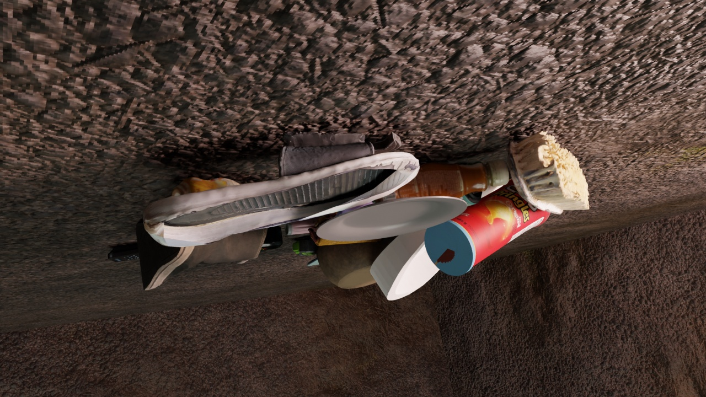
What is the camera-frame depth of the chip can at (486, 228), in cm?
75.0
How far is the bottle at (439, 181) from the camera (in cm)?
63.3
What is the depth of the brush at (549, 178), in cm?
66.6
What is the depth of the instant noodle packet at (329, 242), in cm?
81.9
